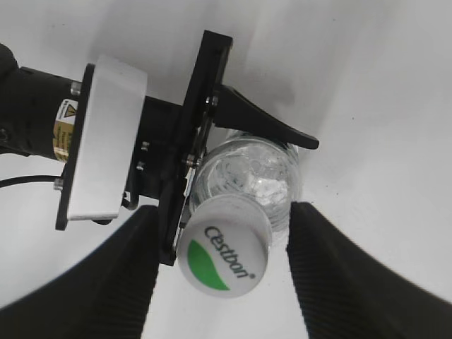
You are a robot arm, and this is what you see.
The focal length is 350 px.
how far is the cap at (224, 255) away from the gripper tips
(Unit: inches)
1.6 in
